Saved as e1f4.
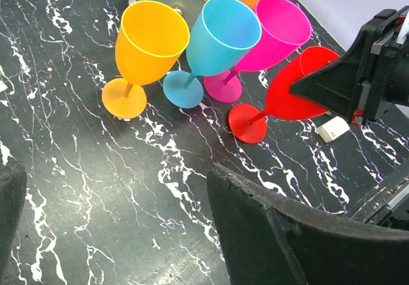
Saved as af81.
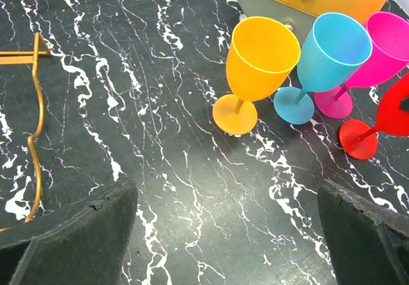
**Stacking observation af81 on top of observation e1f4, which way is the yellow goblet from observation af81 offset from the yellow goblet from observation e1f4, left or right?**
right

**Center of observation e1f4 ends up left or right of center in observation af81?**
right

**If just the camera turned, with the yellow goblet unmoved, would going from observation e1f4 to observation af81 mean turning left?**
yes

